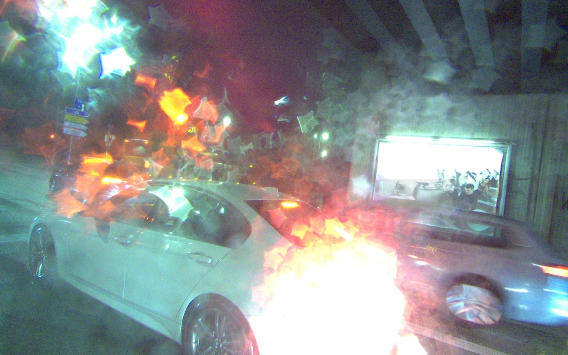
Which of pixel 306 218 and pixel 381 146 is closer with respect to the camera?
pixel 306 218

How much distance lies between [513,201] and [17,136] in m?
59.6

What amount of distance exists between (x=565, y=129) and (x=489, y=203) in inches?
104

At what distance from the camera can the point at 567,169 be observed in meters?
8.46

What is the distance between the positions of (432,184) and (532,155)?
267cm

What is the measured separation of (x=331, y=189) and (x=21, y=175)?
52.4 feet

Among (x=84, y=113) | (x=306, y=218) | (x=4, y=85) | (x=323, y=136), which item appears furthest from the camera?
(x=4, y=85)

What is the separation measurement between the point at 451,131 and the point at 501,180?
1.98m

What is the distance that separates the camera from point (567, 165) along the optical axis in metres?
8.47

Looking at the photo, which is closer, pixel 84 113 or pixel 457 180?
pixel 457 180

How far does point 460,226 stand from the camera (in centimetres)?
422

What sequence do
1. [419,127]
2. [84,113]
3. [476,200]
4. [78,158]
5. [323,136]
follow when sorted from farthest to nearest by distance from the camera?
[78,158]
[323,136]
[84,113]
[419,127]
[476,200]

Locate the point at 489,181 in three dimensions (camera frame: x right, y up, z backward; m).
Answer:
(6.10, -0.11, -9.23)

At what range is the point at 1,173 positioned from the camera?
1564cm

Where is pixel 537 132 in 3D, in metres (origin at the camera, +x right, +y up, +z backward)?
(7.18, 1.21, -8.85)

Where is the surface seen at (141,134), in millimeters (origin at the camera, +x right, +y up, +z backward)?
(-18660, 5457, -40814)

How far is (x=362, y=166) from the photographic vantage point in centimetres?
1119

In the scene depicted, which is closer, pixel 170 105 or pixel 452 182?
pixel 452 182

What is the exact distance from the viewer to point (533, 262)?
371cm

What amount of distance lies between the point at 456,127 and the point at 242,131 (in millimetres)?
21444

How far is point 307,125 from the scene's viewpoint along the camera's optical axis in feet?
125

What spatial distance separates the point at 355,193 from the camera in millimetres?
11252

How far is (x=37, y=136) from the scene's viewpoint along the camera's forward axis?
152 ft
